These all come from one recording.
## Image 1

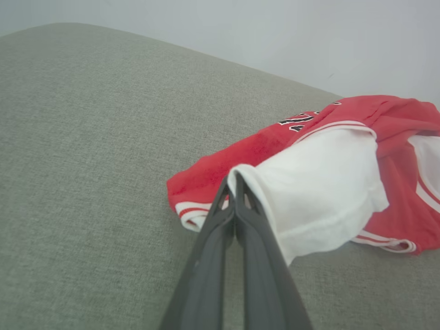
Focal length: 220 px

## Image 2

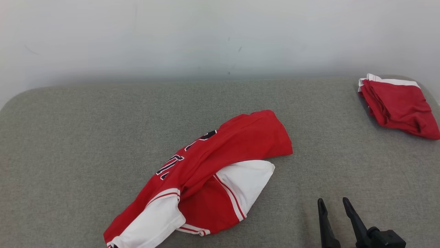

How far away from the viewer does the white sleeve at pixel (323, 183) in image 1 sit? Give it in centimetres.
11.9cm
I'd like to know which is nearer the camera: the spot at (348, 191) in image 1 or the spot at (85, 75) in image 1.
the spot at (348, 191) in image 1
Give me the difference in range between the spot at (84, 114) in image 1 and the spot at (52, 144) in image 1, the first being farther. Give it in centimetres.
2.9cm
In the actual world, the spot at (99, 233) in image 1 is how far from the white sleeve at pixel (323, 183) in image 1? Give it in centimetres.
14.0cm
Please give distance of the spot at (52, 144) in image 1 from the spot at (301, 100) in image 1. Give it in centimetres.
30.9cm
